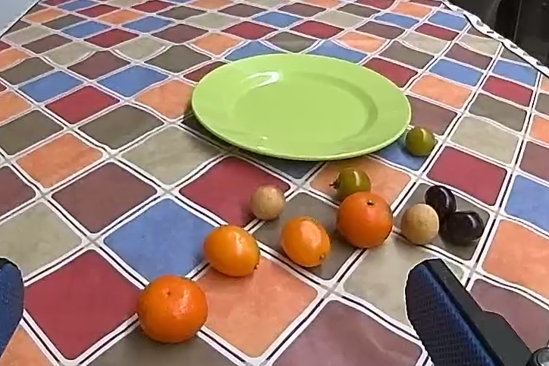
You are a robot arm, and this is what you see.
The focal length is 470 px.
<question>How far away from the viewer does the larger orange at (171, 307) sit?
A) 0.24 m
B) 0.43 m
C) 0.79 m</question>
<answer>A</answer>
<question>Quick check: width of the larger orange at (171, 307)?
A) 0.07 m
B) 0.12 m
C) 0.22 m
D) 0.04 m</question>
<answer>D</answer>
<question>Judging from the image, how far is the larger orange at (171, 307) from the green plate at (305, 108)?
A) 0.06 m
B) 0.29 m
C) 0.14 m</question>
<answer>B</answer>
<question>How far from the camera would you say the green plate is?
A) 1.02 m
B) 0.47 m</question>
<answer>B</answer>
